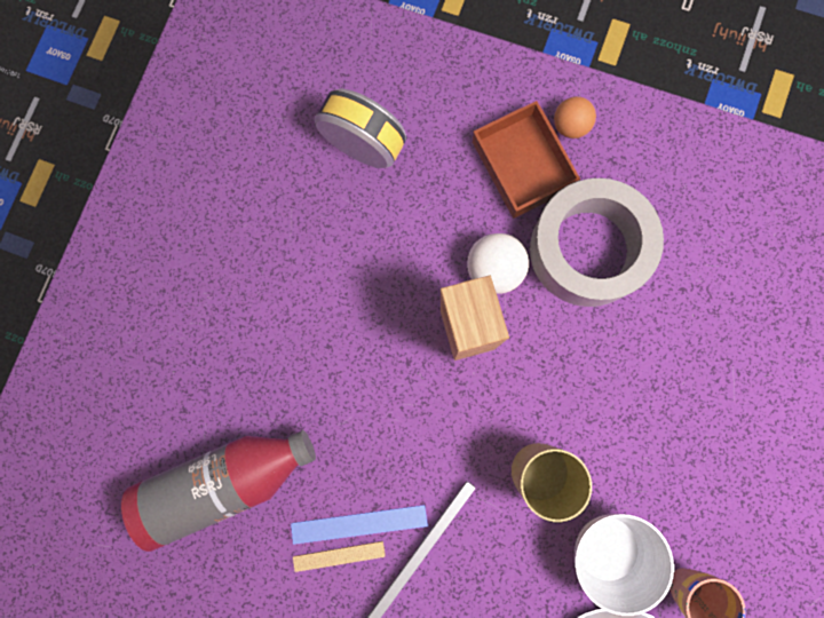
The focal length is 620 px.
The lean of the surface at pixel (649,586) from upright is 12°.
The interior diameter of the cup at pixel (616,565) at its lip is 7.7 cm.
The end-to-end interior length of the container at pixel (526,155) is 8.4 cm.
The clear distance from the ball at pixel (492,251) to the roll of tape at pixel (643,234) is 0.9 cm.
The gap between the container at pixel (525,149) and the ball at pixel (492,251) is 2.6 cm.
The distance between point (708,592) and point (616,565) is 8.1 cm.
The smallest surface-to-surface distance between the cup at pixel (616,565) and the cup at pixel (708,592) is 1.3 cm.
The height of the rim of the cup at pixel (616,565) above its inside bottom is 5.2 cm.
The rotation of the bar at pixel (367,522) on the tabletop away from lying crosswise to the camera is 8°.
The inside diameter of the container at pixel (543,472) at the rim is 5.4 cm.
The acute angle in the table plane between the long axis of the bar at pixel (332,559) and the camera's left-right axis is 10°.
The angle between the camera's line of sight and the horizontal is 82°.
